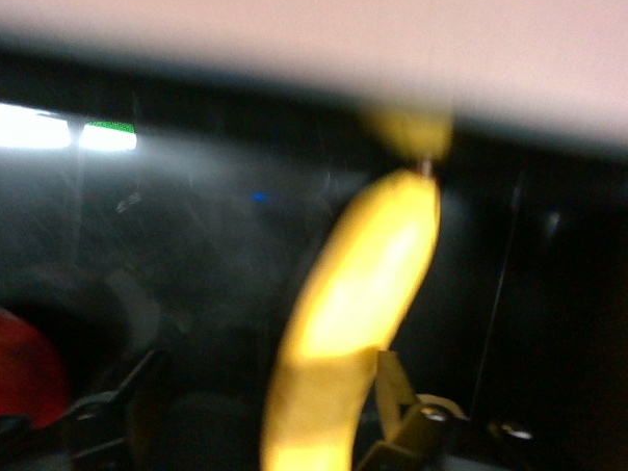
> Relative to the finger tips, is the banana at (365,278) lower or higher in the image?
Higher.
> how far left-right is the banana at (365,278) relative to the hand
Right: 3.5 centimetres.
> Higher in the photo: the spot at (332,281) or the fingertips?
The spot at (332,281).
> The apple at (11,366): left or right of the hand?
Left.
